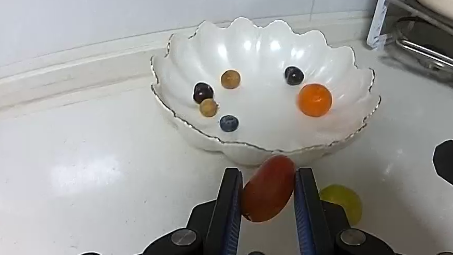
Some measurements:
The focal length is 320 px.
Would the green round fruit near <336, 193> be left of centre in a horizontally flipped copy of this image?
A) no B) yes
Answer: B) yes
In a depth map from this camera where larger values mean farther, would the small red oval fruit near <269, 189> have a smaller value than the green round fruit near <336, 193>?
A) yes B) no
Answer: A) yes
